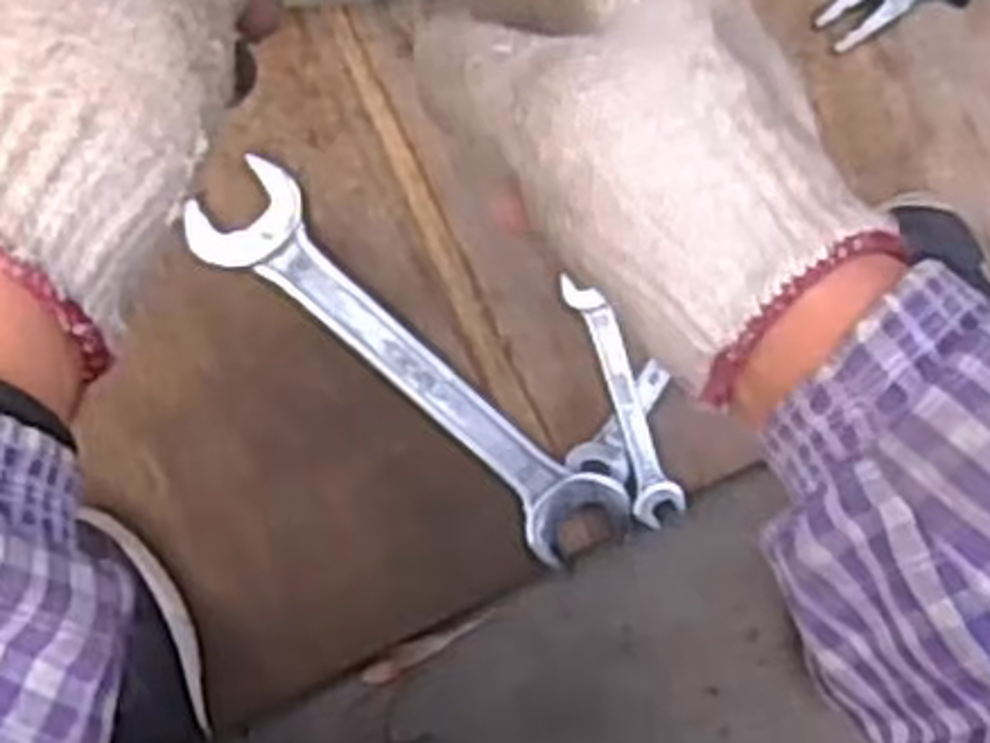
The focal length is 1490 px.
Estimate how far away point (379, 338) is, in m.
0.79
